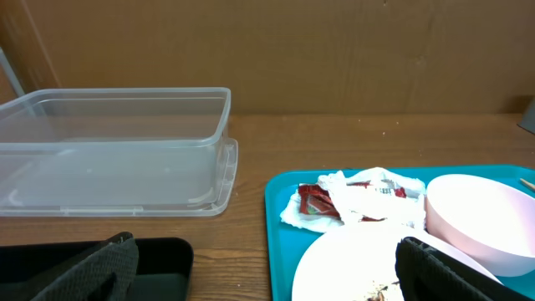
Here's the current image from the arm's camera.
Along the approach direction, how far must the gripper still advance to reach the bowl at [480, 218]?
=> ~18.1 cm
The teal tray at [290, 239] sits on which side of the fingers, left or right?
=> right
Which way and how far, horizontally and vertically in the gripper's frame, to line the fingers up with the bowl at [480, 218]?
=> 25.2 cm right, then 13.9 cm down
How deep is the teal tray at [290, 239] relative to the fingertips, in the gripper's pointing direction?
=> ~15.8 cm
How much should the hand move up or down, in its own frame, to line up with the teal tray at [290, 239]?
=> 14.9 cm down
